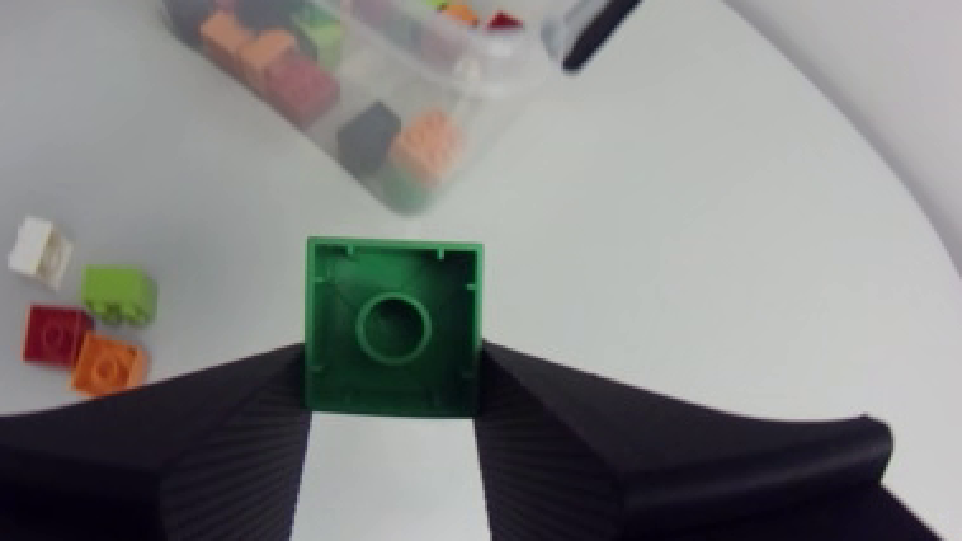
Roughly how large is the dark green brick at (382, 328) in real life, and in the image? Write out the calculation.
Actual size: about 3.0 cm
Edges: (305, 328), (481, 328)
Size in pixels = 481 - 305 = 176 px
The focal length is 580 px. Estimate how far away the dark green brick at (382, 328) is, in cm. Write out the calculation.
Distance from the camera = focal length * actual size / size in pixels = 580 * 3.0 / 176 = 9.9 cm
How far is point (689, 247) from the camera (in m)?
0.336
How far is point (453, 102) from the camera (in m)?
0.202
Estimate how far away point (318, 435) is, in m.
0.268
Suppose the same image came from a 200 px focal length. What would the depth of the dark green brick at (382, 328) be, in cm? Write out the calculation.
Distance from the camera = focal length * actual size / size in pixels = 200 * 3.0 / 176 = 3.4 cm
